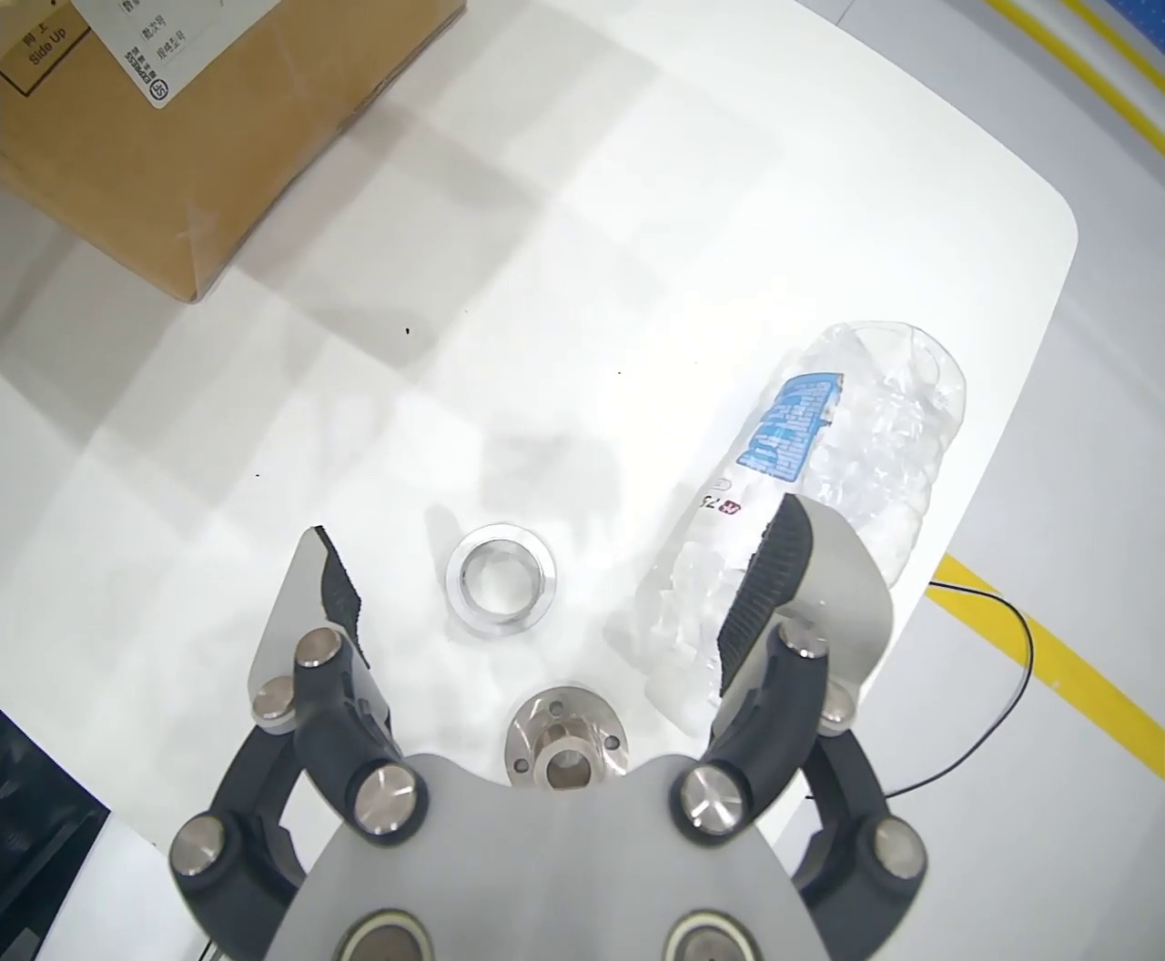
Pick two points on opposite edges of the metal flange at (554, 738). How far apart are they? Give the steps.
Actual size ≈ 5.2 cm
Edges: (506, 738), (625, 738)
Apparent size = 625 − 506 = 119 px
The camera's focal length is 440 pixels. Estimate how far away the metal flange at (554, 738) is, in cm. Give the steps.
Depth = focal length × actual size ÷ apparent size = 440 × 5.2 ÷ 119 = 19.2 cm
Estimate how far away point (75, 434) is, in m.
0.204
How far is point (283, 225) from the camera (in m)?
0.219
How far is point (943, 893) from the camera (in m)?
0.711
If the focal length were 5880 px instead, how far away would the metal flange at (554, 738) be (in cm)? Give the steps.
Depth = focal length × actual size ÷ apparent size = 5880 × 5.2 ÷ 119 = 256.9 cm
